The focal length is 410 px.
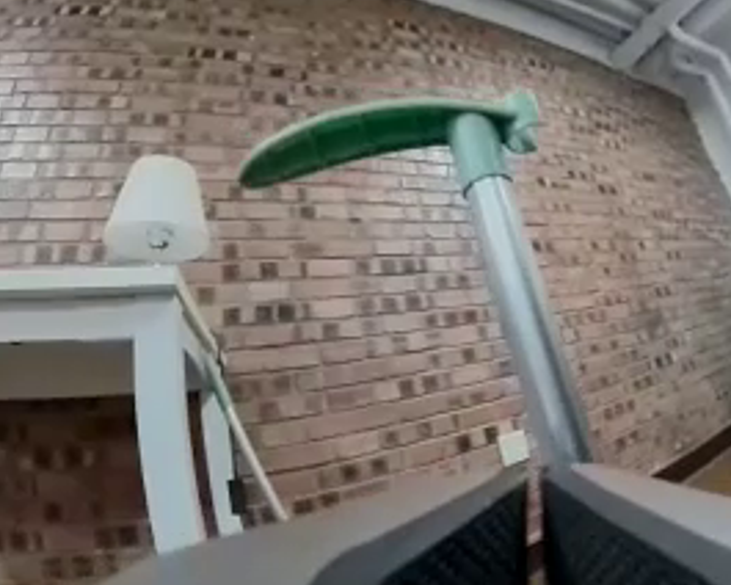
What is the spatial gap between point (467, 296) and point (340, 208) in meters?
0.461

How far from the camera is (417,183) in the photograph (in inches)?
52.41

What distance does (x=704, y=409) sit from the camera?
51.49 inches

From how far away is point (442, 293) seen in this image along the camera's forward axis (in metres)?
1.224

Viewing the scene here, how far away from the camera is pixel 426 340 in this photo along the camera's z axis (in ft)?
3.822

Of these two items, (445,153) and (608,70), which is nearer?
(445,153)

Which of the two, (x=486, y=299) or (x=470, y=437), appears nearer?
(x=470, y=437)

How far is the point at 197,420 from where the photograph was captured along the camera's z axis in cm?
97.7

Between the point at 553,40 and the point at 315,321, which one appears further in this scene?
the point at 553,40

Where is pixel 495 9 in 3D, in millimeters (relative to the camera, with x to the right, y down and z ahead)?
(579, -1464, 1795)

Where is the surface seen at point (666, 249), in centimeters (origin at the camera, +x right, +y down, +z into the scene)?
(135.5, -18.8, 155.6)

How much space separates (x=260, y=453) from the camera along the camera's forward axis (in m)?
0.980

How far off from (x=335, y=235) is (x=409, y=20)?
1.090 m

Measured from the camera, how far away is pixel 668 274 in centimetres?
150.5

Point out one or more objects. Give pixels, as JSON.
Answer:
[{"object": "pole", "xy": [522, 310]}]

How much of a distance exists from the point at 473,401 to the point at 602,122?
5.168ft

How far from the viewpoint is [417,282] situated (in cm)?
121.5

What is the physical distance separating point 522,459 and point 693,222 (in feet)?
5.365
